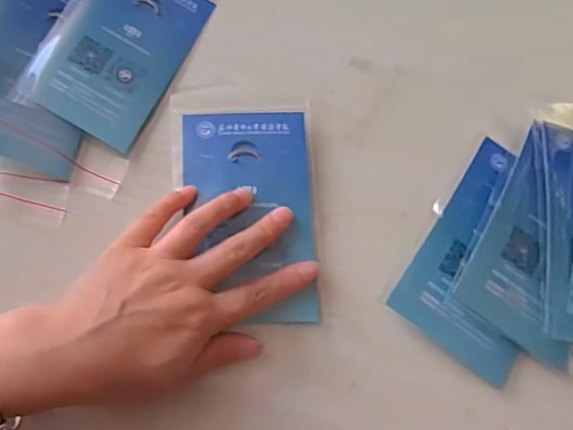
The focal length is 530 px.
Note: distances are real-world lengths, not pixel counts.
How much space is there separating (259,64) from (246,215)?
0.389 ft

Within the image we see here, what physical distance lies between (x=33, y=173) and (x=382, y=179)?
0.228m

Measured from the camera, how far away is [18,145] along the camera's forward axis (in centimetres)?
31.6

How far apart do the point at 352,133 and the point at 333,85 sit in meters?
0.037

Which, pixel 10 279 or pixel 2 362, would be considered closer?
pixel 2 362

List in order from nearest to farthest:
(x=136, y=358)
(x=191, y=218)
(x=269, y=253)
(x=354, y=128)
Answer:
(x=136, y=358)
(x=191, y=218)
(x=269, y=253)
(x=354, y=128)

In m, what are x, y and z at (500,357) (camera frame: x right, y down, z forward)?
(0.119, 0.083, 0.336)

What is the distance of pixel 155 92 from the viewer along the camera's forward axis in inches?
13.79

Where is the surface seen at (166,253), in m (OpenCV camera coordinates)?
(-0.070, 0.022, 0.293)

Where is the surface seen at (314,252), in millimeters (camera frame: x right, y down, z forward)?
(14, 23, 335)

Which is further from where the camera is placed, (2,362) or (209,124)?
(209,124)

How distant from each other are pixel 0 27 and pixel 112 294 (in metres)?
0.201

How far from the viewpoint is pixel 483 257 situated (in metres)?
0.338

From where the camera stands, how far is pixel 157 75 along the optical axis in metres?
0.354

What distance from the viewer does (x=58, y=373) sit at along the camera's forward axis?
0.239m

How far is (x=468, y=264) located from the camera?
0.335 meters

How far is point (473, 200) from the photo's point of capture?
0.353 meters

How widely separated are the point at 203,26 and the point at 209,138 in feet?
0.307

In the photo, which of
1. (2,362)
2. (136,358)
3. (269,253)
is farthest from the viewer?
(269,253)

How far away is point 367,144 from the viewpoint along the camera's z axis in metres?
0.371

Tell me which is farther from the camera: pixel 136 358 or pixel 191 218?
pixel 191 218

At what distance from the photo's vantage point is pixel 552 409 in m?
0.339

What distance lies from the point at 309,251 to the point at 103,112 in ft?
0.529
